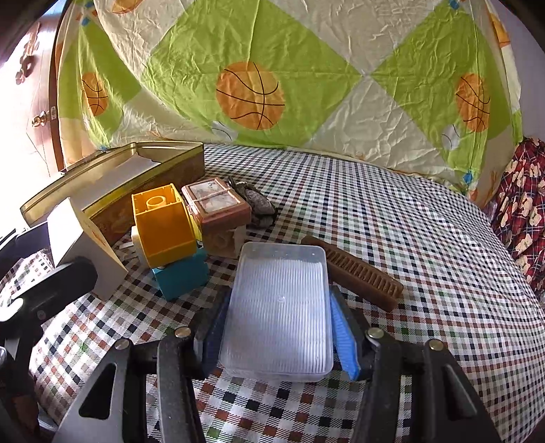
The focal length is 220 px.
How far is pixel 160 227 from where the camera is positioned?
0.108m

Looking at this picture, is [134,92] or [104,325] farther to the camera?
[134,92]

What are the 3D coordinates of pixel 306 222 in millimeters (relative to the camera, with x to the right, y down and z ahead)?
(39, 0, 245)

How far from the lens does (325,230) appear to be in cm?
23.4

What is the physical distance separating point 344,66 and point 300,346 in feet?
1.568

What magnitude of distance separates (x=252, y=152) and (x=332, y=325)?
0.425m

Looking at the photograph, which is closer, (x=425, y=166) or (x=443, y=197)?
(x=443, y=197)

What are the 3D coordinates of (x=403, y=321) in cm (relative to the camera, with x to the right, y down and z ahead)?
(10.4, 7.9, 13.6)

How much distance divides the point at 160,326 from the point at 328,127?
1.492 feet

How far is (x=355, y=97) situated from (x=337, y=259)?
37.7 cm

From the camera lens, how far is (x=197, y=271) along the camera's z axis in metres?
0.148

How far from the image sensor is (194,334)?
73mm

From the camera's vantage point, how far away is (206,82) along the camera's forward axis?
0.397 metres

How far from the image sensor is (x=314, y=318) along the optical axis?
9.8cm

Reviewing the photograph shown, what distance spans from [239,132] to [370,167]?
0.311m

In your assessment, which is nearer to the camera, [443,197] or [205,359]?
[205,359]

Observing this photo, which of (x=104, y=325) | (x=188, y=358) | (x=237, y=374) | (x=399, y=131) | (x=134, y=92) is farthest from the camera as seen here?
(x=134, y=92)

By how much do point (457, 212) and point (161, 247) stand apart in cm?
49.6

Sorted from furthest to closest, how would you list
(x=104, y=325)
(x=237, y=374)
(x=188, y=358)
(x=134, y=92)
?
(x=134, y=92), (x=104, y=325), (x=237, y=374), (x=188, y=358)

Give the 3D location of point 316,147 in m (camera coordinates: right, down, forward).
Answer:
(0.097, -0.168, 0.459)

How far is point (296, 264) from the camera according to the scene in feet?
0.406

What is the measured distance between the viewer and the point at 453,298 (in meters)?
0.151

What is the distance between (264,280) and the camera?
0.117m
